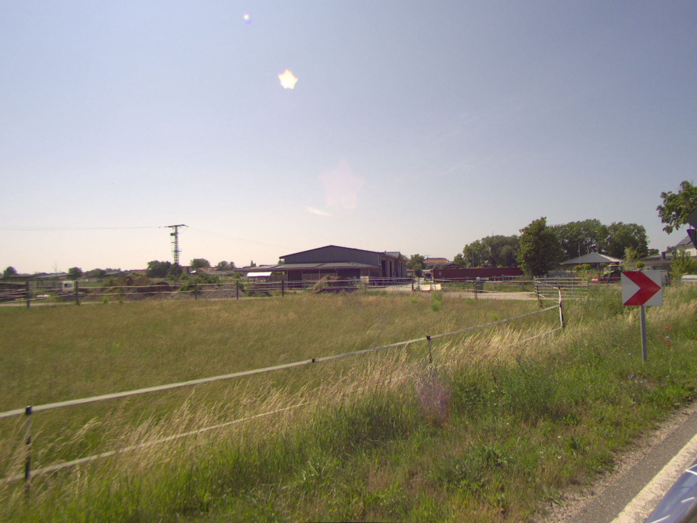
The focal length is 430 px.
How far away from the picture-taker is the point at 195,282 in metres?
46.8

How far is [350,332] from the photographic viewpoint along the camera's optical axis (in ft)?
53.7

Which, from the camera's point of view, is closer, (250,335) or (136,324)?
(250,335)

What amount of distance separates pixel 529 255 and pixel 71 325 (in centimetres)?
4946

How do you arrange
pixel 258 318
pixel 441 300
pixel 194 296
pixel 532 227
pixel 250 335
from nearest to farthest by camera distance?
1. pixel 250 335
2. pixel 258 318
3. pixel 441 300
4. pixel 194 296
5. pixel 532 227

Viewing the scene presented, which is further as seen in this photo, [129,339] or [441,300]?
[441,300]

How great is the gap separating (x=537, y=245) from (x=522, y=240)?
3975 millimetres

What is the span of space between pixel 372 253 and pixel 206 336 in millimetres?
57248

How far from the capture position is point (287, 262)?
75.5 m

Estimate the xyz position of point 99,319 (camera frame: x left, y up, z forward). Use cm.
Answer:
(1419, -317, 2481)

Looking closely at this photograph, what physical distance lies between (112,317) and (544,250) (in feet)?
159

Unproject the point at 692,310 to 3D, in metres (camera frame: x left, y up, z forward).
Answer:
(-8.94, -1.23, 11.16)

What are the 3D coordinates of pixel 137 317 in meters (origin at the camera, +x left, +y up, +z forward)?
(12.12, -3.07, 24.98)

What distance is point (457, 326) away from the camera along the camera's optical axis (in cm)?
1630

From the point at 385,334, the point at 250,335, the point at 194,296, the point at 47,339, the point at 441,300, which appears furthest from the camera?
the point at 194,296

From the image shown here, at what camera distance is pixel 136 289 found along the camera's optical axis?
46.9 meters

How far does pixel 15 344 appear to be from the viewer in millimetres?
17199

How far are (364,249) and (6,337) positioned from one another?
56.3 metres

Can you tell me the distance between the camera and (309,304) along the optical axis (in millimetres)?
29674

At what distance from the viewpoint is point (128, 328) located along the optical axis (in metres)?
20.6

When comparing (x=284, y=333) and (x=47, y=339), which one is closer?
(x=284, y=333)

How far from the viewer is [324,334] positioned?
1631 centimetres

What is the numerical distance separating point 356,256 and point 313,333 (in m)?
54.8
